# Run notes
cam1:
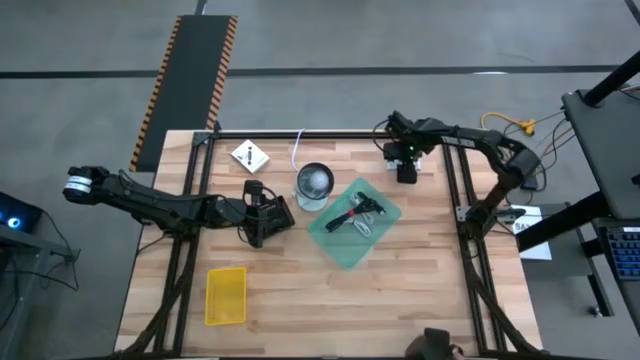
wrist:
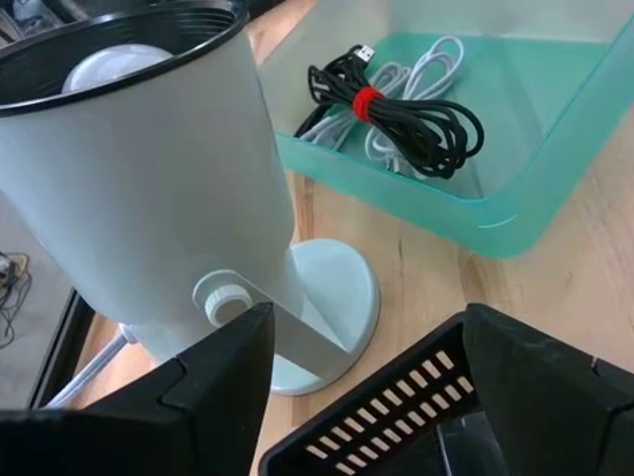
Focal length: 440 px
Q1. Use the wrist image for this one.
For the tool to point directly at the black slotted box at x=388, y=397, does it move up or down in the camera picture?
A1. down

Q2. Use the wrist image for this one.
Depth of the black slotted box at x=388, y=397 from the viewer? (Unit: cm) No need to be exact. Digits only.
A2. 18

